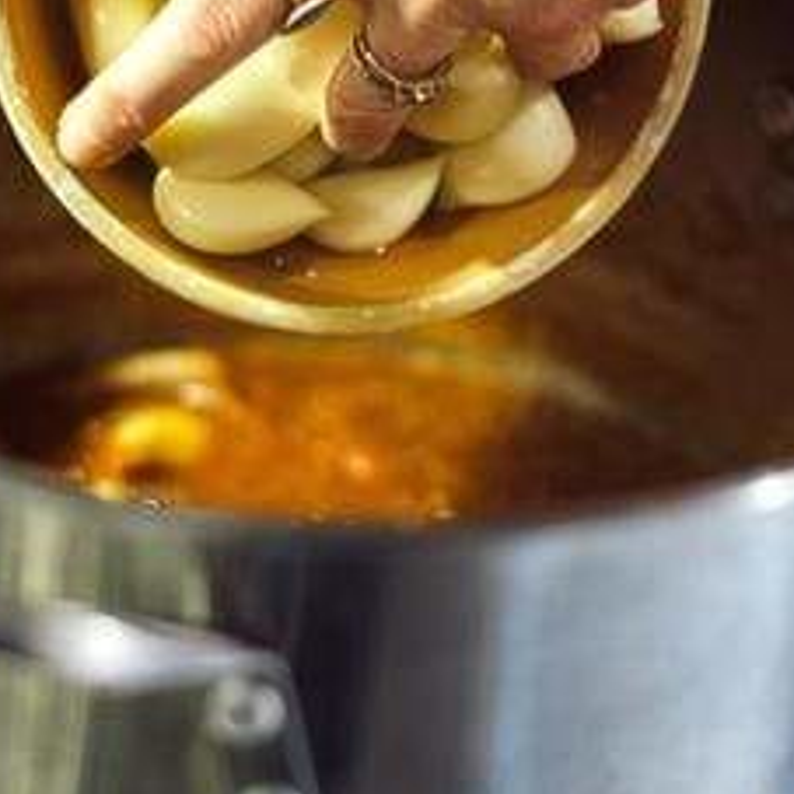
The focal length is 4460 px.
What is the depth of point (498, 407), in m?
1.00
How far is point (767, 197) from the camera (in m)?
0.91
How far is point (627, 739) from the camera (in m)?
0.68
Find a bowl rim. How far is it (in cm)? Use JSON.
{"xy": [183, 260], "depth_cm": 82.6}
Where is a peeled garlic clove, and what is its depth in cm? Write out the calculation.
Location: (257, 103)
Edge pixels: (162, 166), (355, 26)
Apparent size = sqrt((355 - 162)^2 + (166 - 26)^2) = 238 px
True size: about 4.5 cm
Depth = focal length * true size / apparent size = 4460 * 4.5 / 238 = 84.3 cm
